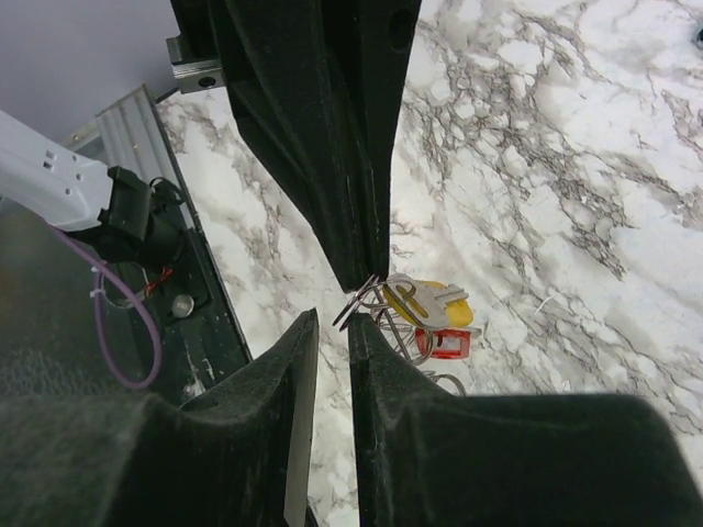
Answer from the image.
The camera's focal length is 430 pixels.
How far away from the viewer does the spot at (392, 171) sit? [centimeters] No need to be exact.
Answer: About 52 cm from the camera.
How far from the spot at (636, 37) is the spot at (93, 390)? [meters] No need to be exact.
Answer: Roughly 0.77 m in a straight line.
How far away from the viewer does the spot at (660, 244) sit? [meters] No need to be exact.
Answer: I'd estimate 0.42 m.
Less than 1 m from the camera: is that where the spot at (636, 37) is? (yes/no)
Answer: Yes.
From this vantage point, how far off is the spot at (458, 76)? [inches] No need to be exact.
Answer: 21 in.
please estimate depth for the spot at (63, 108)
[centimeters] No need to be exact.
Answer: 65 cm, roughly.
